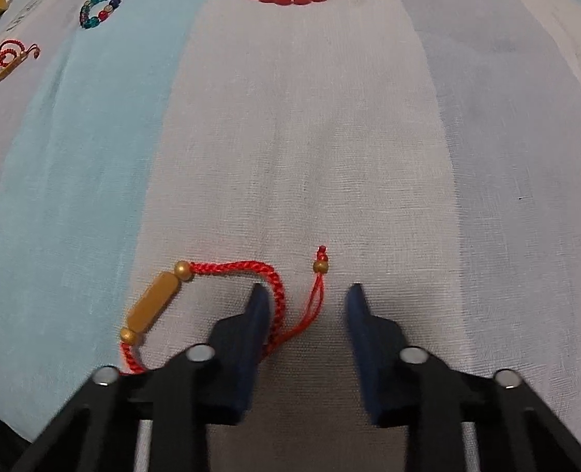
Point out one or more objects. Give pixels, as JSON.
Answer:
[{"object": "red cord bracelet", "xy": [219, 269]}]

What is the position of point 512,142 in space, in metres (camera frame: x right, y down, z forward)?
(0.122, -0.050, 0.139)

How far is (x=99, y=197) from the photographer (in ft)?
0.469

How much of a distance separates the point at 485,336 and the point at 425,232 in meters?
0.053

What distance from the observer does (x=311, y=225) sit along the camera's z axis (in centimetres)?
13.1

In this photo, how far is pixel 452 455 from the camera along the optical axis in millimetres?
42

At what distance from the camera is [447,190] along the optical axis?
132mm

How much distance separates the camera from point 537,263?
118mm

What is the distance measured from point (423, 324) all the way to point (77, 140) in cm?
20.9

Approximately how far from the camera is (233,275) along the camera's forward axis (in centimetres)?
12.6

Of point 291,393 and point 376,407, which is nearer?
point 376,407

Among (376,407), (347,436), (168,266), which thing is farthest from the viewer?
(168,266)

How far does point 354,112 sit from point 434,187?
0.054 m

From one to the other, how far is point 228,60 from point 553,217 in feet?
0.666

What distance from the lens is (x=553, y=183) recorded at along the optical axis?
129mm

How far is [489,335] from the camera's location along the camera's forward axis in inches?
4.36

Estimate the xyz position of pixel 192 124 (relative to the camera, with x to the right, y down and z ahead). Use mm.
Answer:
(-51, -56, 152)

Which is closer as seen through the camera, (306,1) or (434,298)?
(434,298)
